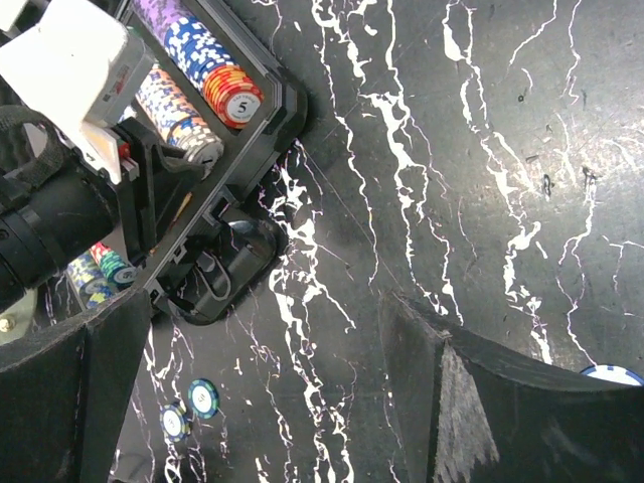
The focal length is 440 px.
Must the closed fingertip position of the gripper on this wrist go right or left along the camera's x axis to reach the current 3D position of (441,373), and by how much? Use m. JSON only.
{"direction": "right", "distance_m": 0.046}

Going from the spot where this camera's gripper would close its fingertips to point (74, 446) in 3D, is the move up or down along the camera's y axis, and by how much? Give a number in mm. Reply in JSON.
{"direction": "down", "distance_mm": 26}

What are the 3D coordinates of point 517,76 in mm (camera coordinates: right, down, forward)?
(122, -103, 285)

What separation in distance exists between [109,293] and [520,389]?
442 mm

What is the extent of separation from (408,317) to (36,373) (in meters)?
0.085

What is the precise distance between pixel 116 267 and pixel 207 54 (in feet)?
0.699

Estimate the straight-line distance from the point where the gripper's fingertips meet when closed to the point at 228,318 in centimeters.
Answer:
28.4

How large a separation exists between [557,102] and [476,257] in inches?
4.15

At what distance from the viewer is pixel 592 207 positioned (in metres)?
0.268

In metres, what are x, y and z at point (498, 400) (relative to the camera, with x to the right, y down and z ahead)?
(0.027, 0.025, 0.070)

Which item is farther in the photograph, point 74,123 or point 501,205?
point 501,205

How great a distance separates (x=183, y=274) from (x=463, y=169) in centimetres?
27.1

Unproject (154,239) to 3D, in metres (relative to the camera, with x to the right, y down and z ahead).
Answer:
(-0.112, -0.001, 0.283)

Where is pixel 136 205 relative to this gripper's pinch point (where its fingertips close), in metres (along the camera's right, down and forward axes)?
(-0.088, -0.040, 0.099)

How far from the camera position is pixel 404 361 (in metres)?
0.121

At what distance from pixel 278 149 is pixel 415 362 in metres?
0.273

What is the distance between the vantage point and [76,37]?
0.168 m

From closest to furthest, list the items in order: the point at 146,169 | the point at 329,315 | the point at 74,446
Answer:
the point at 74,446, the point at 146,169, the point at 329,315

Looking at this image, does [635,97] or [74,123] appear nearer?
[74,123]

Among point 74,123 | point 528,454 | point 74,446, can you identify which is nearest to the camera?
point 528,454

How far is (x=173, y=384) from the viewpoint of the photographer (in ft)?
1.515

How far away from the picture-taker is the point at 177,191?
303 mm

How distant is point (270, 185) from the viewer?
0.386 m

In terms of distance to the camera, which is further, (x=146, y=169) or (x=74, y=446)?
(x=146, y=169)

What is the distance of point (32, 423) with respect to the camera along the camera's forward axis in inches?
2.96

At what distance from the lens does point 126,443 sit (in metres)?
0.512

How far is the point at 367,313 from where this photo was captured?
34.3 cm
